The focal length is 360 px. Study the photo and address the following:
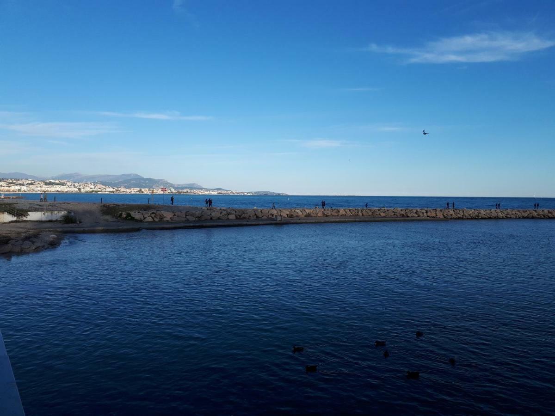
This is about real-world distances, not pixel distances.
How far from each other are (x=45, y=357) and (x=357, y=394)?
10.4 m

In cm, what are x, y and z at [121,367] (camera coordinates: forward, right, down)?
(1170, -507, 519)

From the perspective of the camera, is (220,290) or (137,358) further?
(220,290)

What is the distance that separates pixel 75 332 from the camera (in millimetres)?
14445

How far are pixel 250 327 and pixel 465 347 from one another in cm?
833

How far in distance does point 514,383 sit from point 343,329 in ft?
19.7

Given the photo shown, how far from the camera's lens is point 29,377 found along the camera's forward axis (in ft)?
36.3

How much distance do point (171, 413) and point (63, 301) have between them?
12.1 metres

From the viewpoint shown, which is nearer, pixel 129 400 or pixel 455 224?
pixel 129 400

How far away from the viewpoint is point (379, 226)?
6256cm

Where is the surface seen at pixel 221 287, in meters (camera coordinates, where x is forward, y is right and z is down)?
(21.28, -3.30, 4.73)

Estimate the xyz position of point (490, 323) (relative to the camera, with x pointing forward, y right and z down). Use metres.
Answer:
(15.81, 9.37, 5.10)

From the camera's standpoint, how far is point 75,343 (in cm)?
1350

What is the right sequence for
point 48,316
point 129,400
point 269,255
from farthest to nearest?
point 269,255, point 48,316, point 129,400

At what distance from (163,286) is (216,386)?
39.2 ft

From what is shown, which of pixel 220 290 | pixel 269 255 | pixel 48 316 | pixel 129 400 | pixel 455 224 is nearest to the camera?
pixel 129 400

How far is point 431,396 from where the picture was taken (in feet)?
33.6

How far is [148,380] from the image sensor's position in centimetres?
1092

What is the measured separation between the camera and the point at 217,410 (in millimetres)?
9523

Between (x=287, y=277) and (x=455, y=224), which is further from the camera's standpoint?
(x=455, y=224)

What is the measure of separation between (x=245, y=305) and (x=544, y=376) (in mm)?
12066

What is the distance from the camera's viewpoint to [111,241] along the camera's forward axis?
39219mm

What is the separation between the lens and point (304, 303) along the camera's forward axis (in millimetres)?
18531
